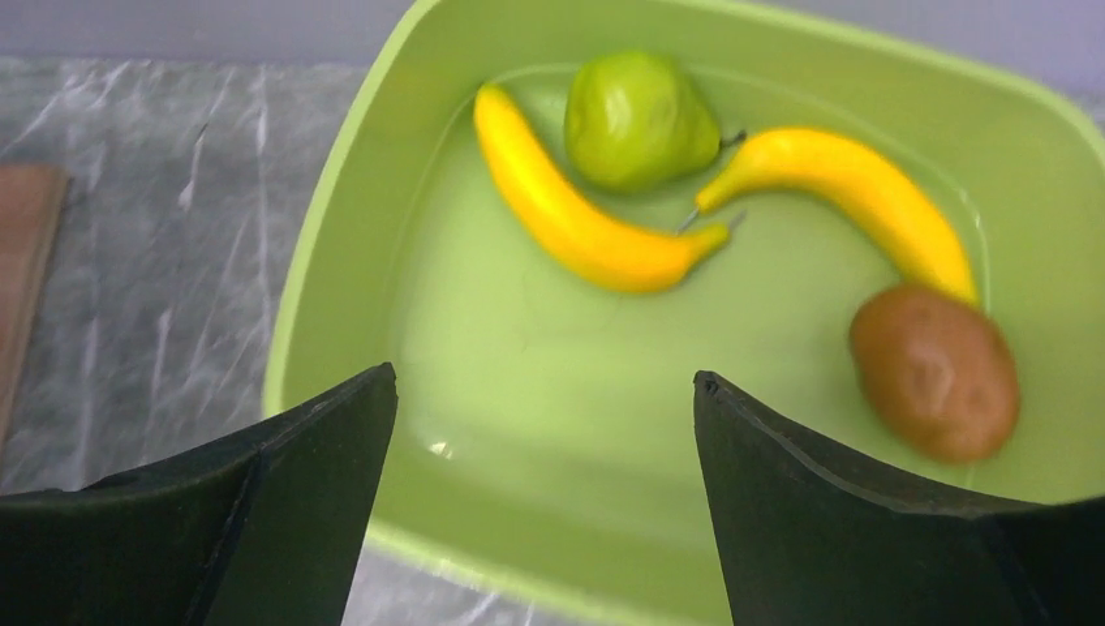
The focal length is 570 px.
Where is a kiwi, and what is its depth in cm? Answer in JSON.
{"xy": [934, 372], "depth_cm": 26.1}
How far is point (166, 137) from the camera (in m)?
0.341
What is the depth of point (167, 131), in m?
0.342
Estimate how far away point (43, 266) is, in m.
0.320
